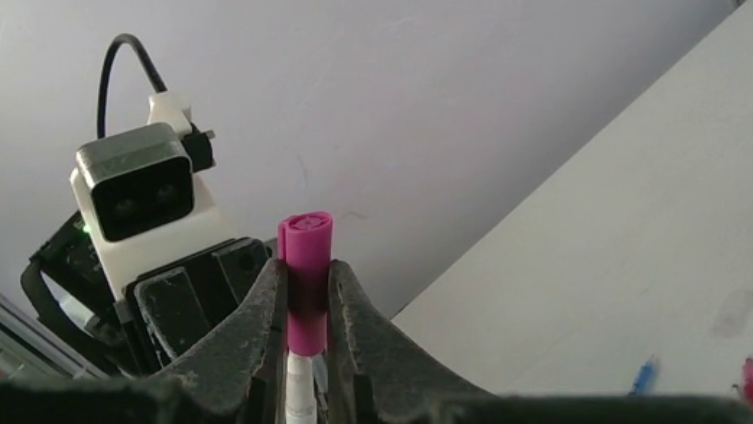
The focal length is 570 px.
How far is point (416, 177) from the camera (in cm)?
77.7
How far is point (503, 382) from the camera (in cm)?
54.0
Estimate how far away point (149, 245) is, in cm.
24.8
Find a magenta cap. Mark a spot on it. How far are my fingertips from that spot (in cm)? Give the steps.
Where the fingertips would meet: pixel (309, 267), depth: about 14.9 cm
Magenta cap: pixel (304, 236), depth: about 13.4 cm
Ahead = object depth - fingertip depth = 13.4 - 14.9 = -1.5 cm
Right of the fingertips: about -0.1 cm
Down from the fingertips: about -0.9 cm
Distance = sqrt(ahead^2 + right^2 + down^2) = sqrt((-1.5)^2 + (-0.1)^2 + (-0.9)^2) = 1.8 cm
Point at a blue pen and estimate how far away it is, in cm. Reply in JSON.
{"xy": [648, 371], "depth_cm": 44.2}
